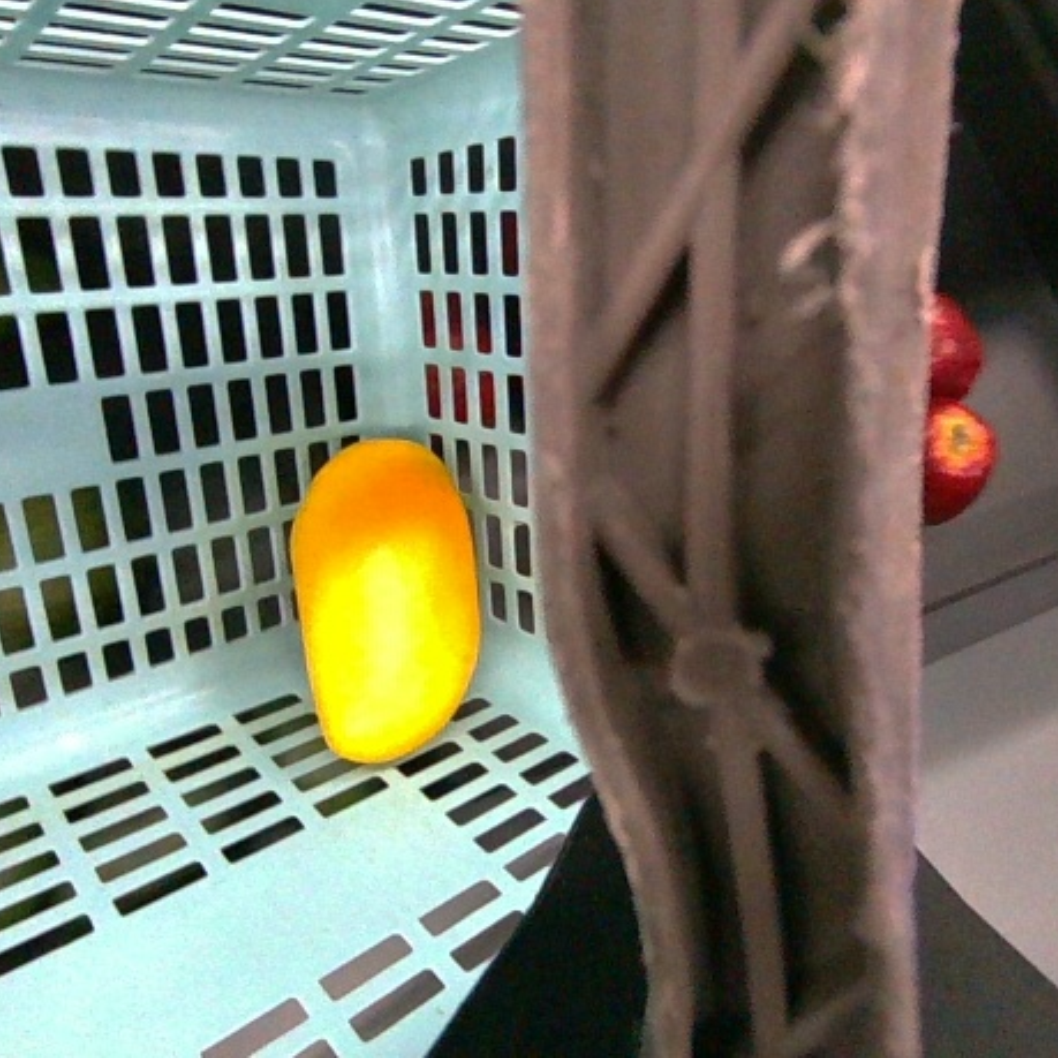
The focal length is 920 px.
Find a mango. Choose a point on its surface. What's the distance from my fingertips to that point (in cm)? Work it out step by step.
Where the fingertips would meet: at (700, 684), depth: about 10.2 cm
Mango: at (383, 605), depth: about 29.3 cm
Forward = object depth - fingertip depth = 29.3 - 10.2 = 19.1 cm
Right of the fingertips: about -8.1 cm
Down from the fingertips: about 1.0 cm
Straight-line distance = sqrt(forward^2 + right^2 + down^2) = sqrt(19.1^2 + (-8.1)^2 + 1.0^2) = 20.8 cm
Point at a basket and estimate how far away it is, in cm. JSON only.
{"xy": [104, 298], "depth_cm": 27.8}
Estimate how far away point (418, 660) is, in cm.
29.7
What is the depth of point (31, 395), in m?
0.27
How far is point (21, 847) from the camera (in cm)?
26.7
